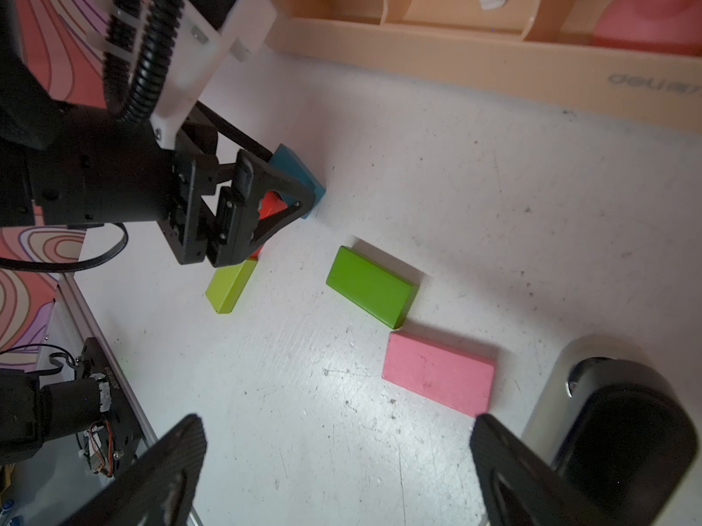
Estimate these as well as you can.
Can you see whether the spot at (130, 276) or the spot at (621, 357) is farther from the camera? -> spot at (130, 276)
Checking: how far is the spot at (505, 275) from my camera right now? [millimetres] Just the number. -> 172
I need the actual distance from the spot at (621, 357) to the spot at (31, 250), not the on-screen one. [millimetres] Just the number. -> 754
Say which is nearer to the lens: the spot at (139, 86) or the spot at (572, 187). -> spot at (139, 86)
